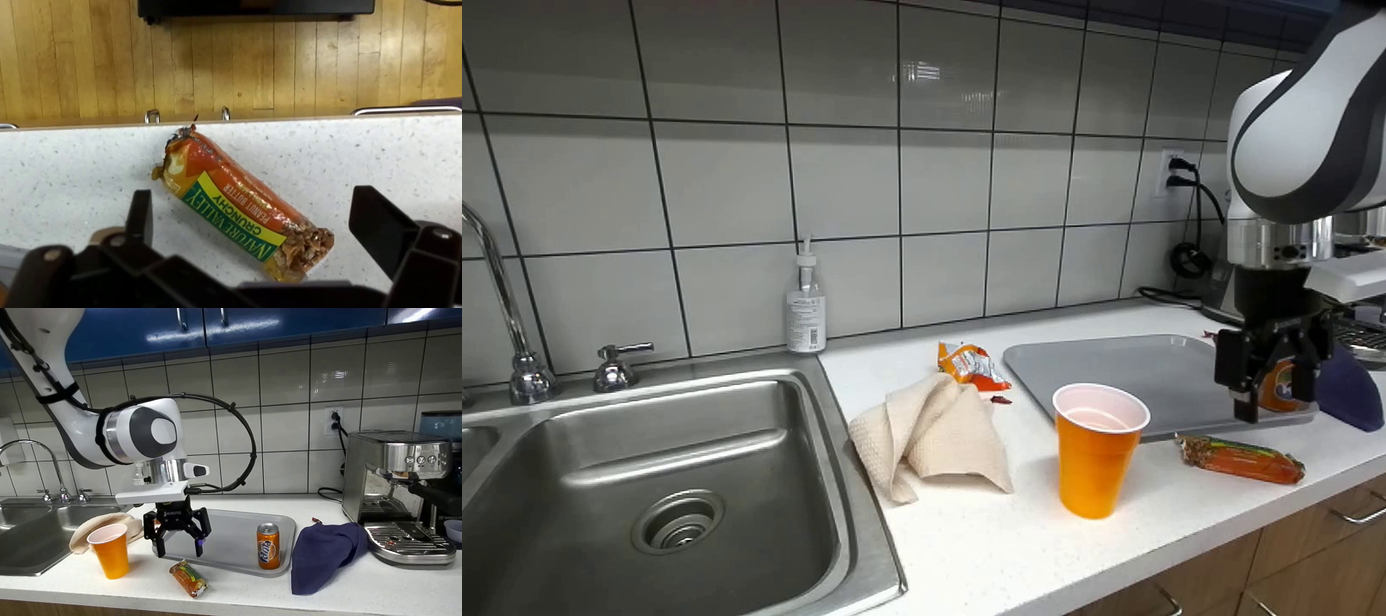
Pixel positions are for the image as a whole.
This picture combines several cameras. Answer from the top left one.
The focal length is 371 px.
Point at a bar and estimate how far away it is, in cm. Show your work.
Location: (230, 206)
Edge pixels: (164, 146), (314, 265)
Span in pixels = √((314 − 164)² + (265 − 146)²) = 191 px
Actual span ≈ 12.1 cm
Depth = focal length × actual span ÷ span in pixels = 371 × 12.1 ÷ 191 = 23.5 cm
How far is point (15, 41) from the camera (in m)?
1.07
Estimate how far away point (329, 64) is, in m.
0.99
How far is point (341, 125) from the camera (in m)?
0.25
